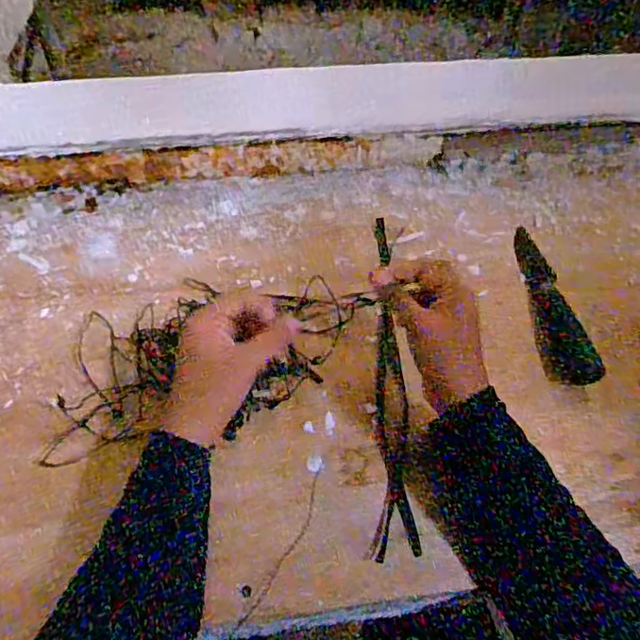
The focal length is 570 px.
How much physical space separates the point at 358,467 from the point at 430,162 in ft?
1.26

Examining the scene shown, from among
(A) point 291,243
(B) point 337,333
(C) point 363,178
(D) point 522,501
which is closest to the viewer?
(D) point 522,501

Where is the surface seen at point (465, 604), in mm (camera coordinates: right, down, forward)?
(104, 203, 408)

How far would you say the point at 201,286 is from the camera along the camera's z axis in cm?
56.7

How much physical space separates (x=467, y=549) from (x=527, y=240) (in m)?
0.34

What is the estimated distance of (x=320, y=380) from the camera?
1.654 ft

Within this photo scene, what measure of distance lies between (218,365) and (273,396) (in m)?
0.06

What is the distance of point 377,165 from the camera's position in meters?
0.67

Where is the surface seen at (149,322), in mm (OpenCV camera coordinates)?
(-158, 2, 532)

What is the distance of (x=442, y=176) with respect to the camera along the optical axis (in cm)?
67.7

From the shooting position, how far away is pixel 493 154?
2.251ft

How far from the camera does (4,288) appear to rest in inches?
21.64

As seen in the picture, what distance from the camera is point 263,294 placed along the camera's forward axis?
56.1 cm

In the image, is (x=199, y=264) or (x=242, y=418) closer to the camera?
(x=242, y=418)

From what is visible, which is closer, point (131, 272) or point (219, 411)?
point (219, 411)

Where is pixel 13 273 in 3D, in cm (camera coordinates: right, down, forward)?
(-30.0, -4.6, 56.1)

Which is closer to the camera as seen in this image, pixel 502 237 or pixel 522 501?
pixel 522 501

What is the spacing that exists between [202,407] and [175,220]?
0.23 m

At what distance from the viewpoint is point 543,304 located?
571 millimetres

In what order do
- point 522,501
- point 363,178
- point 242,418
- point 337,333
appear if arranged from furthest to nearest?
point 363,178 → point 337,333 → point 242,418 → point 522,501

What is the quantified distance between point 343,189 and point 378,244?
91mm

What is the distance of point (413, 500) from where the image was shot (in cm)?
44.6

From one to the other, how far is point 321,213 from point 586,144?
1.135 ft
